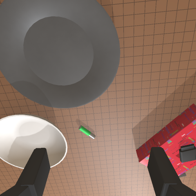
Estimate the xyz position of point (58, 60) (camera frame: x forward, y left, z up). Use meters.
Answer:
(0.302, 0.070, 0.067)

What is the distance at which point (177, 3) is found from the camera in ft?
0.856

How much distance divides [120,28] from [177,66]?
5.01 inches

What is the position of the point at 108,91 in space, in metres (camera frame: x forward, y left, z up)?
(0.339, -0.021, 0.014)

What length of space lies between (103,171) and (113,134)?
0.141 meters

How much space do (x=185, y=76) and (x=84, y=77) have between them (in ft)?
0.637

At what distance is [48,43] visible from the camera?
0.939 feet

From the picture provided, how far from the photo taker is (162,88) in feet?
1.106

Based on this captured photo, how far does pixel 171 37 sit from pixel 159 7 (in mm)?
54

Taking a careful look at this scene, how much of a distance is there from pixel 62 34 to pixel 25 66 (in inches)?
3.52

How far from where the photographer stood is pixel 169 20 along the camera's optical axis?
0.896ft

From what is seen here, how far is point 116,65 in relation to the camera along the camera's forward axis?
11.59 inches

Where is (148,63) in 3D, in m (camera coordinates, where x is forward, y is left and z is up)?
(0.310, -0.093, 0.064)

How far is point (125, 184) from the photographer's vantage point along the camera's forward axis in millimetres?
502

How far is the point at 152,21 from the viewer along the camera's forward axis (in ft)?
0.899

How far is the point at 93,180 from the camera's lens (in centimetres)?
48.9

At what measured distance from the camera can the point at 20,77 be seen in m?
0.310

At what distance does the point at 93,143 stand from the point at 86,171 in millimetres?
110
